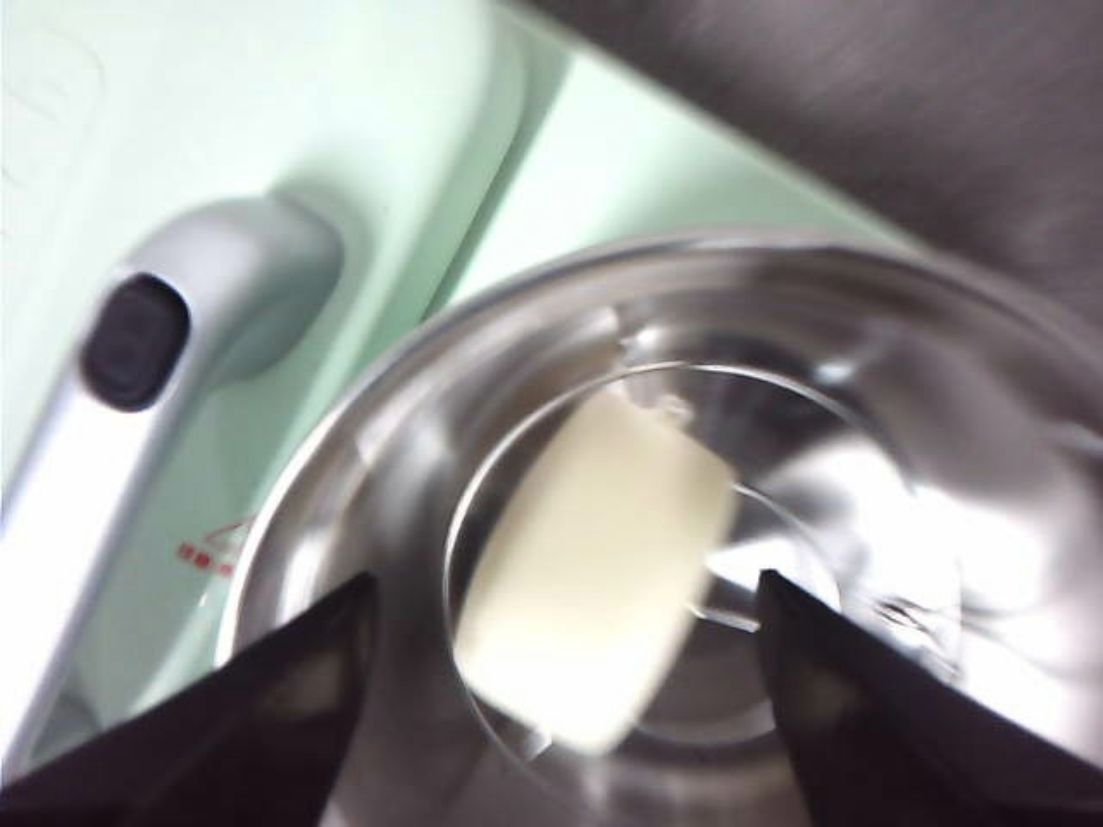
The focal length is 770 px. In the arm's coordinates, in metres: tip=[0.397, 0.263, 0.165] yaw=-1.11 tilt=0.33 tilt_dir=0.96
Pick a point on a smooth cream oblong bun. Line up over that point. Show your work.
Smooth cream oblong bun: pixel (595, 571)
Where the gripper would land: (577, 583)
Gap right in the image ~ 0.002 m
Gap up in the image ~ 0.002 m
Image right, in the arm's axes = (cos(yaw), sin(yaw)) = (cos(-1.11), sin(-1.11)) = (0.445, -0.896)
Image up, in the arm's axes = (-sin(yaw), cos(yaw)) = (0.896, 0.445)
Move = gap right * image right + gap up * image up = 0.002 * (0.445, -0.896) + 0.002 * (0.896, 0.445) = (0.003, -0.001) m
New position = tip + move = (0.397, 0.263) + (0.003, -0.001) = (0.400, 0.262) m
Distance to move = sqrt(0.003**2 + (-0.001)**2) = 0.003 m
Lined up before moving (within 0.02 m)? 0.003 < 0.02, so yes
